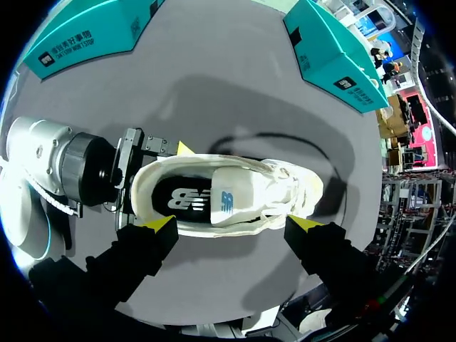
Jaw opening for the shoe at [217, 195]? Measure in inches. About 3.2 in.
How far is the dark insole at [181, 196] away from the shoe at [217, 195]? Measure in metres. Around 0.052 m.
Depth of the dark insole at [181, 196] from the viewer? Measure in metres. It's about 0.179 m away.
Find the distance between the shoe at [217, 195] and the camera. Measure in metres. Around 0.160 m.
